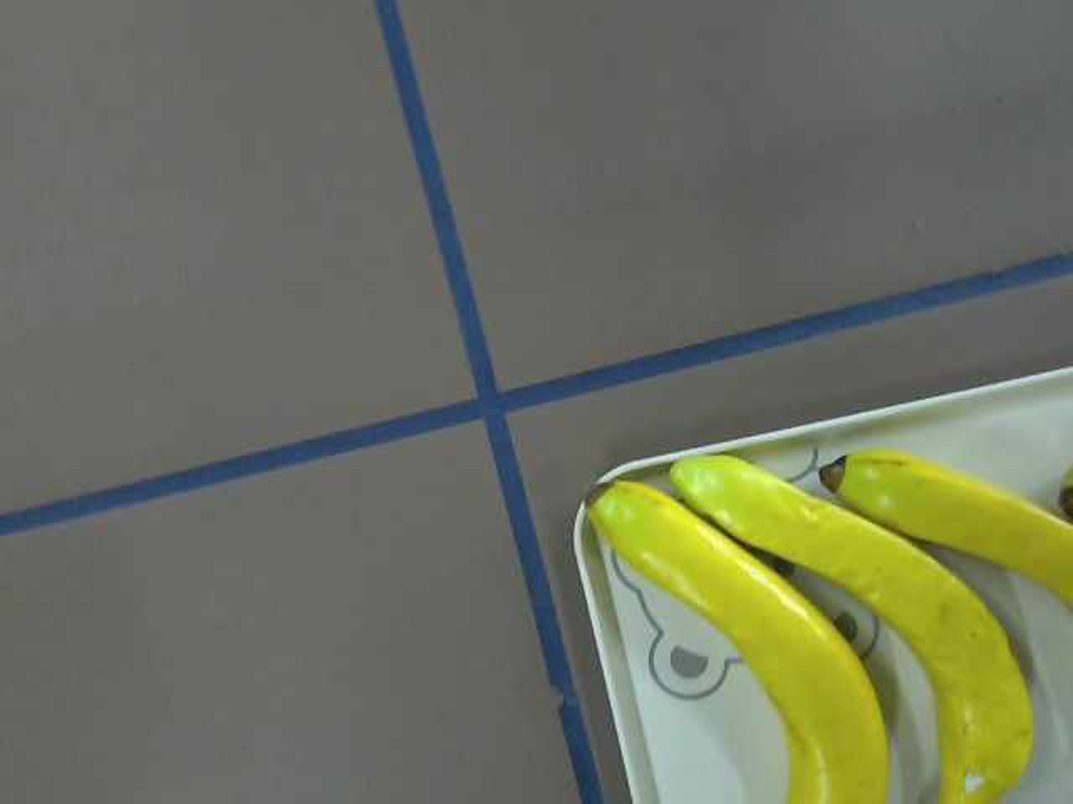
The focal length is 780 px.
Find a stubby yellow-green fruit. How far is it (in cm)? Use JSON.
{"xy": [922, 498], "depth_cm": 31.7}
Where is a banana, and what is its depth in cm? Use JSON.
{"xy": [941, 618], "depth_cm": 31.5}
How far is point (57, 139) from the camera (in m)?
0.368
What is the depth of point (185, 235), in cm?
36.3
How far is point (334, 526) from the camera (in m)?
0.356
